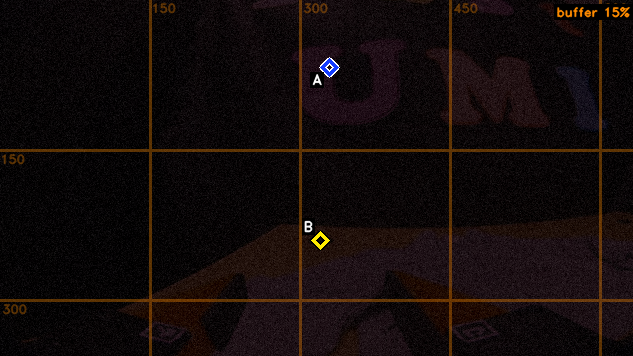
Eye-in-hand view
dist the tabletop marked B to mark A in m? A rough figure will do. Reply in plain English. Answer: Straight line: 0.50 metres.
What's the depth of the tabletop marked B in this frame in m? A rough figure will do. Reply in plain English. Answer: That's 0.59 metres.
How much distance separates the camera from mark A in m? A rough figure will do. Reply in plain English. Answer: Around 0.68 metres.
